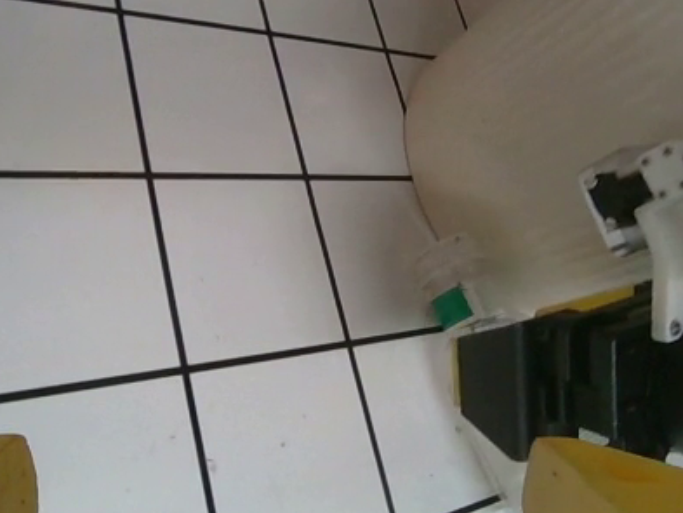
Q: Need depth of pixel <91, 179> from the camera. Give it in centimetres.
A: 32.3 centimetres.
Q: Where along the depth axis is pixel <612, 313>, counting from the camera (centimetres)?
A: 28.5 centimetres.
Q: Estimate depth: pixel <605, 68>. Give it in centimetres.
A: 34.2 centimetres.
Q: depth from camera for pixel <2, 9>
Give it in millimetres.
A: 323 millimetres.
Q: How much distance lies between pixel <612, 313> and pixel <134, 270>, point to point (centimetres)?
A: 21.0 centimetres.
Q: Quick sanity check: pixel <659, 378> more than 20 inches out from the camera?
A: No.
